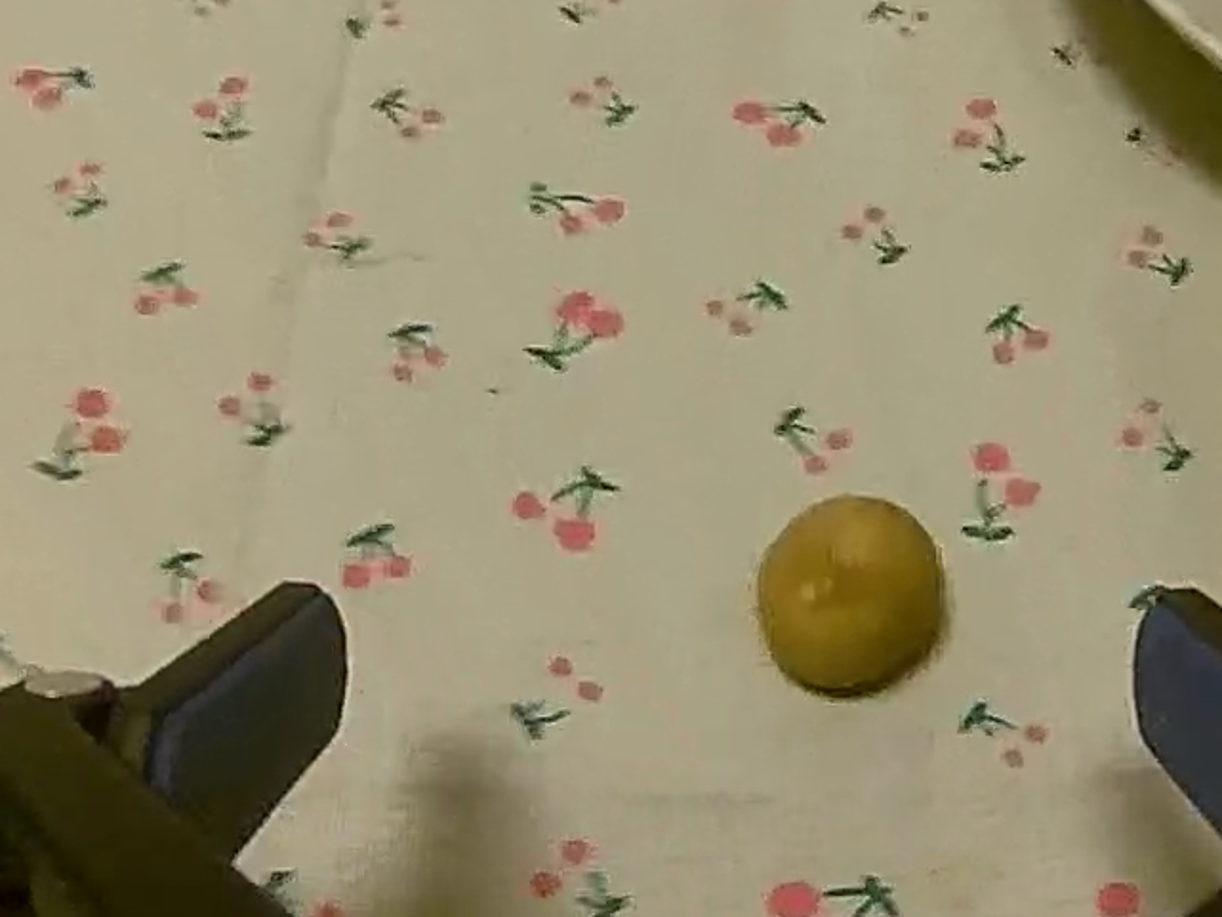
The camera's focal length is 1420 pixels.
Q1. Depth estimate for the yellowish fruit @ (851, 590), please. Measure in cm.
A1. 20 cm

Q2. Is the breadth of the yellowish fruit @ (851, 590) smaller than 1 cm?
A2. No

